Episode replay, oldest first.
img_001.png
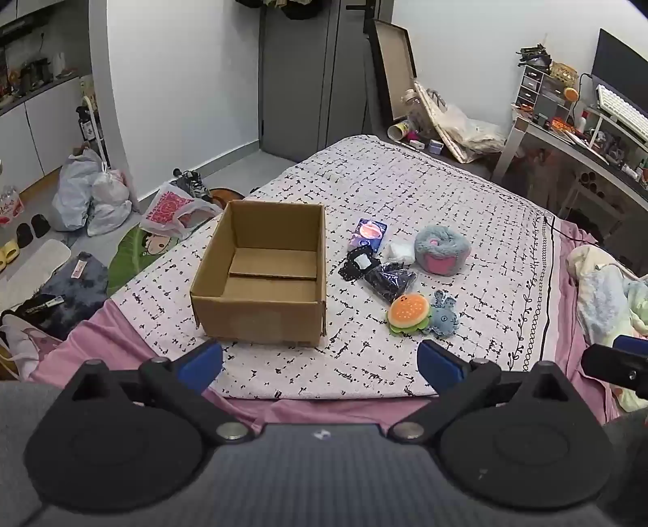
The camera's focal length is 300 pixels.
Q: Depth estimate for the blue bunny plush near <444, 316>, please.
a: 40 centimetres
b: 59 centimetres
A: a: 40 centimetres
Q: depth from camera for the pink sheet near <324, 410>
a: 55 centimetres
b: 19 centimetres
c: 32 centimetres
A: c: 32 centimetres
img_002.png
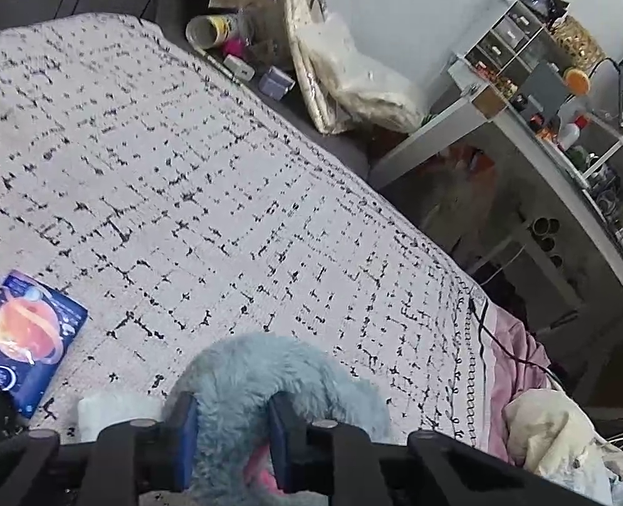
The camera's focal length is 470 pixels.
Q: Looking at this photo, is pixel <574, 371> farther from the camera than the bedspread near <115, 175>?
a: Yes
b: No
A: a: Yes
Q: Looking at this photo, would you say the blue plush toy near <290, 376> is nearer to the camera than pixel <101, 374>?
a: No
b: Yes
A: b: Yes
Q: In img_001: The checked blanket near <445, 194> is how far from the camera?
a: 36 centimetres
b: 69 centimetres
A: b: 69 centimetres
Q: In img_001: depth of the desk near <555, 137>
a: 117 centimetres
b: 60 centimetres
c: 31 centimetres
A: b: 60 centimetres
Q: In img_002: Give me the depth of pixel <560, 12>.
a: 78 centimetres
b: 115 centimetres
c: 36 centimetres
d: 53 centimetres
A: a: 78 centimetres
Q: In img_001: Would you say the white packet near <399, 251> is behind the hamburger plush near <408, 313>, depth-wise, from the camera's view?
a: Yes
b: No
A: a: Yes
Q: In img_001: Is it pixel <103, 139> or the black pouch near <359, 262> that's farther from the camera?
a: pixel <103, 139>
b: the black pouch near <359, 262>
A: a: pixel <103, 139>
